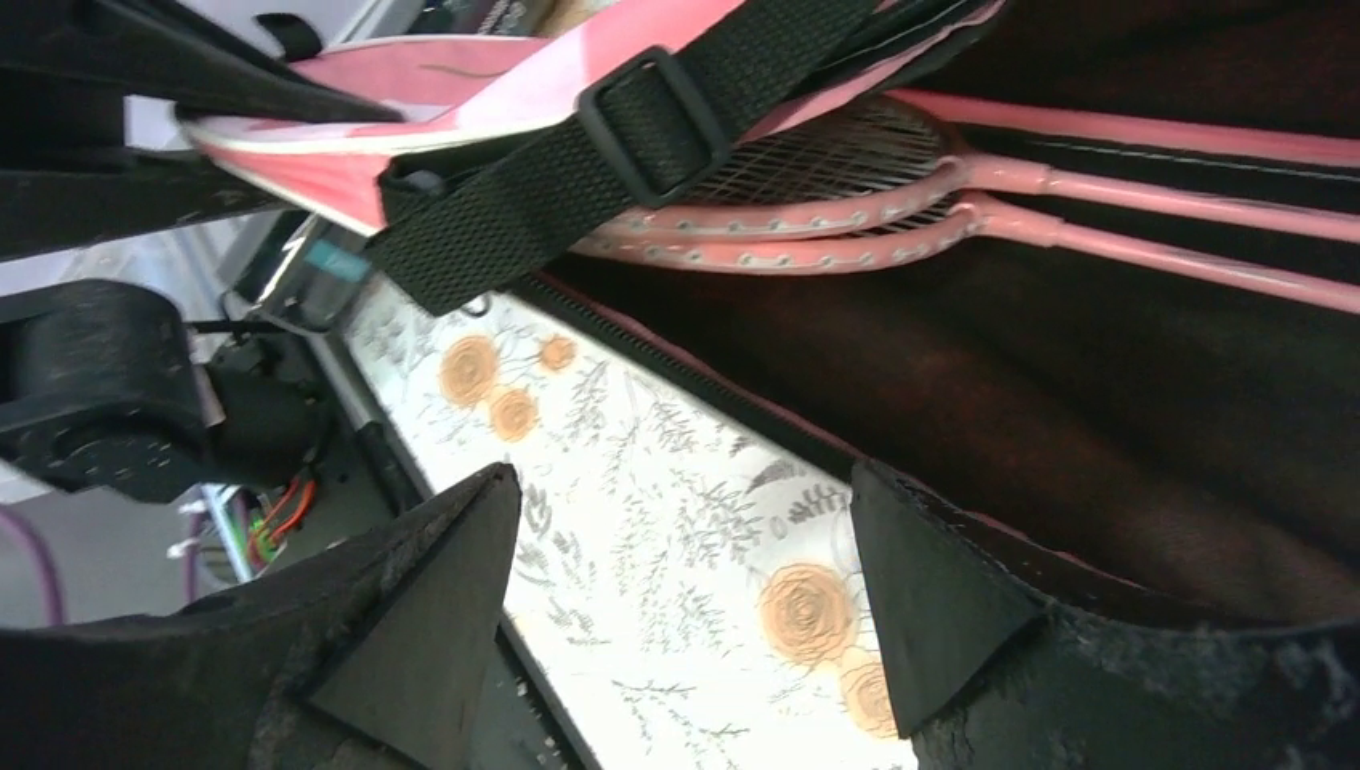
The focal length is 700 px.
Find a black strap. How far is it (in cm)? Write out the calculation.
Location: (663, 116)
Opposite edges: (600, 83), (660, 206)
Size in pixels = sqrt((660 - 600)^2 + (206 - 83)^2) = 137 px
Real size ≈ 2.3 cm
Depth = focal length * real size / size in pixels = 700 * 2.3 / 137 = 11.8 cm
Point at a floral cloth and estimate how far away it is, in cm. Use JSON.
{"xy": [687, 605], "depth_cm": 29.9}
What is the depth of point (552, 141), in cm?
12.7
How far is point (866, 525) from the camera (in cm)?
14.0
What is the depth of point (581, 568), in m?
0.323
